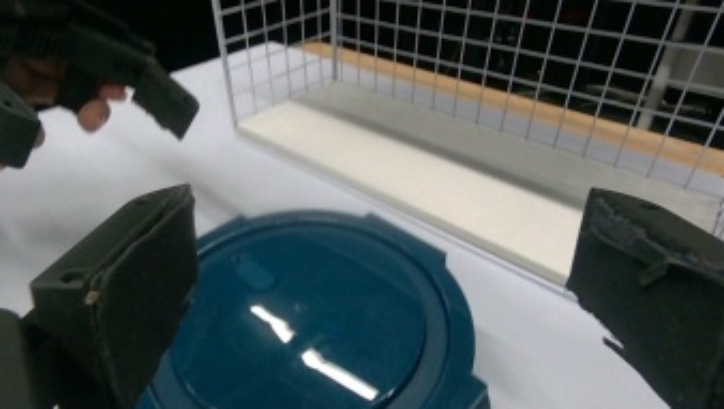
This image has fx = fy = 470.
How far into the scene is the spot at (489,230), counting from the camera?
About 13.2 inches.
Depth check: which is nearer the camera, the spot at (380,358) or the spot at (95,97)?
The spot at (380,358), I think.
Work out how far the spot at (418,95) is from the camera's viewpoint.
Approximately 20.8 inches.
